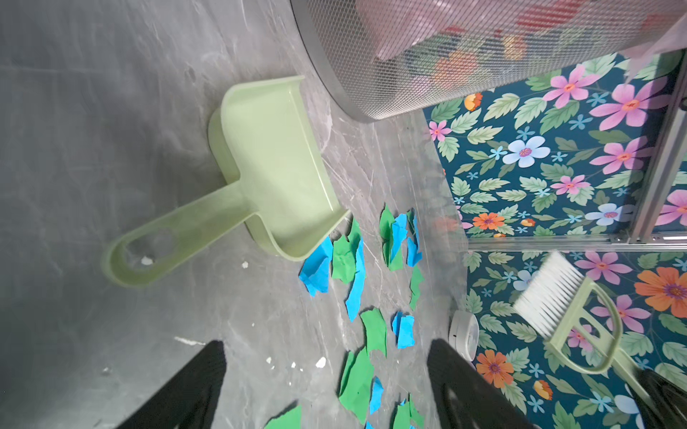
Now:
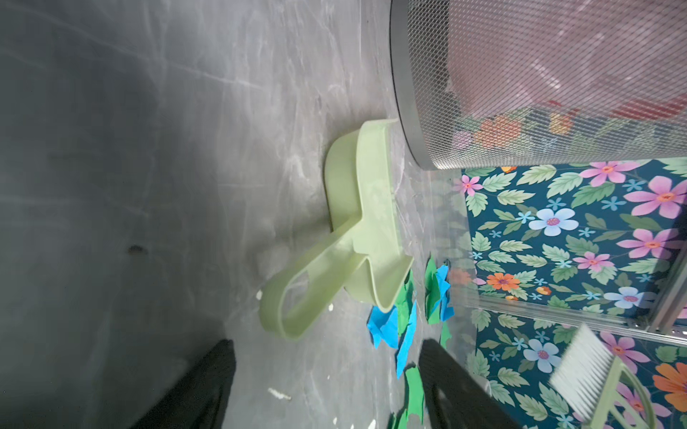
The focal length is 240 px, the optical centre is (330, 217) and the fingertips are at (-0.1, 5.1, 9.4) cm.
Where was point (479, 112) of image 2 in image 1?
[389, 49]
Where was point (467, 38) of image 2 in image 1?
out of view
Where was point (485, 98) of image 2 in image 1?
[389, 34]
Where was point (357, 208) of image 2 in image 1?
[237, 170]
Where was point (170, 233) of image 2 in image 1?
[18, 217]
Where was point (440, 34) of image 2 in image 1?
out of view
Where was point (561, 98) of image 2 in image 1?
[458, 22]
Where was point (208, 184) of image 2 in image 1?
[54, 170]
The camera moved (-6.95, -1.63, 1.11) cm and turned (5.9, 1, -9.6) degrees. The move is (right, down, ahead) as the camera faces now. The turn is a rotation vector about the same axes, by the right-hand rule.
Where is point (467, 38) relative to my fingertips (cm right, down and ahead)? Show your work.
In image 1: out of view, so can't triangulate
Estimated depth ~ 19.9 cm
Right of the camera ~ 11.5 cm
Down from the camera ~ -14.0 cm
Offset = (right, down, depth) - fingertips = (11.5, -14.0, 19.9) - (-0.1, 5.1, 9.4) = (11.6, -19.1, 10.5) cm
Between the fingers? no
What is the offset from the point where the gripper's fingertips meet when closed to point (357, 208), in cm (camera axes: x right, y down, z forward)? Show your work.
In image 1: (237, 170)
Lens distortion: small
With the camera's turn undone = (237, 170) rotated by (-5.9, -1, 9.6) degrees = (241, 180)
Parallax in x = 241 - 357 = -116 px
Pixels from centre = 241 - 330 = -89 px
Depth = (focal length * move right - pixels from centre * move ahead) / parallax = (240 * (-6.95) - (-89) * 1.11) / (-116) = (-1668 - (-98.79)) / (-116) = -1569.21 / (-116) = 13.5 cm
Right of the camera = (x - centre x) * depth / focal length = (357 - 330) * 13.5 / 240 = 1.5 cm
Down from the camera = (y - centre y) * depth / focal length = (208 - 217) * 13.5 / 240 = -0.5 cm
Offset = (right, down, depth) - fingertips = (1.5, -0.5, 13.5) - (-0.1, 5.1, 9.4) = (1.6, -5.6, 4.1) cm
Between the fingers? no
